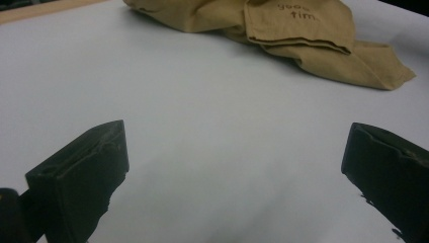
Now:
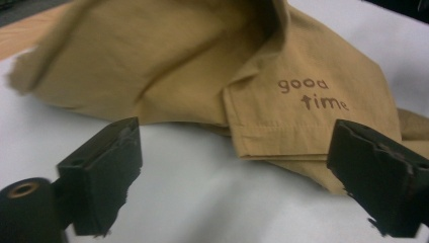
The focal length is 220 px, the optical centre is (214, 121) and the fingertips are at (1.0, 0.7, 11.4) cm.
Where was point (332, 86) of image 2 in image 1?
[311, 10]
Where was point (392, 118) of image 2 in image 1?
[349, 30]
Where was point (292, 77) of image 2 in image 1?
[287, 3]
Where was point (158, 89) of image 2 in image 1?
[205, 8]
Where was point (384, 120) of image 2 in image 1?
[344, 31]
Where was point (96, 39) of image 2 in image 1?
out of view
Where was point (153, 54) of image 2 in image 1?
out of view
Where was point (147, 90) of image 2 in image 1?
[199, 8]
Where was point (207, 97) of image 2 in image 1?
[234, 11]
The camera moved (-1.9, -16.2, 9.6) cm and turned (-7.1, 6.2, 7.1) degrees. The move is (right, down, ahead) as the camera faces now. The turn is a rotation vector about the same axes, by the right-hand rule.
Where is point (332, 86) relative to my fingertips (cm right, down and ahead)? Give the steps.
In image 1: (311, 10)
Lens distortion: small
Without the rotation = (311, 10) rotated by (7.1, -6.2, -7.1) degrees = (274, -32)
Shift in y = -32 - 86 = -118 px
Pixels from centre = -32 - 121 = -153 px
Depth = (focal length · move down - pixels from centre · move ahead) / shift = (220 · (-16.2) - (-153) · 9.6) / (-118) = (-3564 - (-1468.8)) / (-118) = -2095.2 / (-118) = 17.8 cm
Right of the camera = (x - centre x) · depth / focal length = (332 - 214) · 17.8 / 220 = 9.5 cm
Down from the camera = (y - centre y) · depth / focal length = (86 - 121) · 17.8 / 220 = -2.8 cm
Offset = (right, down, depth) - fingertips = (9.5, -2.8, 17.8) - (1.0, 0.7, 11.4) = (8.5, -3.5, 6.4) cm
Is that point where the fingertips would close? no
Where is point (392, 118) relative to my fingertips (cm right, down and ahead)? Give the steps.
In image 1: (349, 30)
Lens distortion: small
Without the rotation = (349, 30) rotated by (7.1, -6.2, -7.1) degrees = (312, -13)
Shift in y = -13 - 118 = -131 px
Pixels from centre = -13 - 121 = -134 px
Depth = (focal length · move down - pixels from centre · move ahead) / shift = (220 · (-16.2) - (-134) · 9.6) / (-131) = (-3564 - (-1286.4)) / (-131) = -2277.6 / (-131) = 17.4 cm
Right of the camera = (x - centre x) · depth / focal length = (392 - 214) · 17.4 / 220 = 14.1 cm
Down from the camera = (y - centre y) · depth / focal length = (118 - 121) · 17.4 / 220 = -0.2 cm
Offset = (right, down, depth) - fingertips = (14.1, -0.2, 17.4) - (1.0, 0.7, 11.4) = (13.1, -0.9, 6.0) cm
Is that point where the fingertips would close? no
